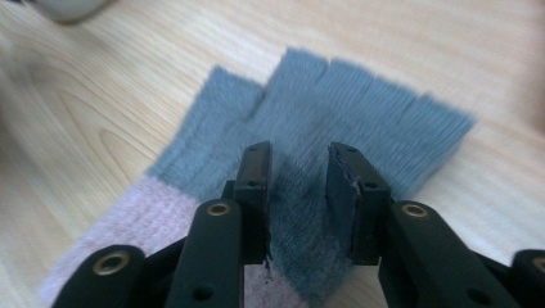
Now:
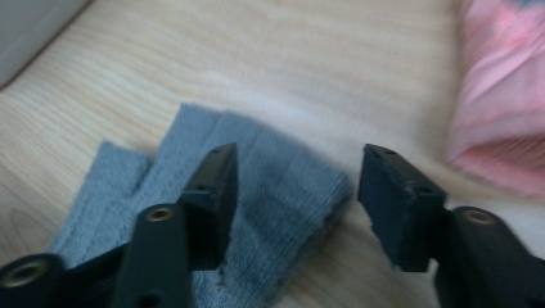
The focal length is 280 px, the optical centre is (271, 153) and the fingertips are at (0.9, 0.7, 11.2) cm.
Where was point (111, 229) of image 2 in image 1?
[230, 146]
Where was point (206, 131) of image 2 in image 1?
[318, 73]
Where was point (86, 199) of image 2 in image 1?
[200, 117]
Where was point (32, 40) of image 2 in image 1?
out of view
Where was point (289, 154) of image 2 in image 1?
[409, 98]
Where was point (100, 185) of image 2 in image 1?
[215, 106]
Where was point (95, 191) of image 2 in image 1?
[210, 111]
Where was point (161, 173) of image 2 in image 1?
[277, 104]
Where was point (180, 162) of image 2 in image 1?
[296, 96]
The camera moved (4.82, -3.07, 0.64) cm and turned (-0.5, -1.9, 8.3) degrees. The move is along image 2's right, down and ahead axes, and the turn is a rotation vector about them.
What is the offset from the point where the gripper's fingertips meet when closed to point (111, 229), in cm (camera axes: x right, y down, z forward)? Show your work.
Same point in image 1: (230, 146)
Lens distortion: small
With the camera's turn undone = (230, 146) rotated by (0.5, 1.9, -8.3) degrees = (239, 149)
Shift in x = 239 - 111 = 128 px
Pixels from centre = 239 - 271 = -32 px
Depth = (focal length × move right - pixels from centre × move ahead) / shift = (280 × 4.82 - (-32) × 0.64) / 128 = (1349.6 - (-20.48)) / 128 = 1370.08 / 128 = 10.7 cm
Right of the camera = (x - centre x) × depth / focal length = (111 - 271) × 10.7 / 280 = -6.1 cm
Down from the camera = (y - centre y) × depth / focal length = (229 - 153) × 10.7 / 280 = 2.9 cm
From the fingertips = (right, down, depth) - fingertips = (-6.1, 2.9, 10.7) - (0.9, 0.7, 11.2) = (-7.0, 2.2, -0.5) cm
Would the fingertips close on that exact spot? no
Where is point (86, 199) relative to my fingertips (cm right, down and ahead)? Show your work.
Same point in image 1: (200, 117)
Lens distortion: small
With the camera's turn undone = (200, 117) rotated by (0.5, 1.9, -8.3) degrees = (205, 125)
Shift in x = 205 - 86 = 119 px
Pixels from centre = 205 - 271 = -66 px
Depth = (focal length × move right - pixels from centre × move ahead) / shift = (280 × 4.82 - (-66) × 0.64) / 119 = (1349.6 - (-42.24)) / 119 = 1391.84 / 119 = 11.7 cm
Right of the camera = (x - centre x) × depth / focal length = (86 - 271) × 11.7 / 280 = -7.7 cm
Down from the camera = (y - centre y) × depth / focal length = (199 - 153) × 11.7 / 280 = 1.9 cm
From the fingertips = (right, down, depth) - fingertips = (-7.7, 1.9, 11.7) - (0.9, 0.7, 11.2) = (-8.6, 1.2, 0.5) cm
Would the fingertips close on that exact spot? no
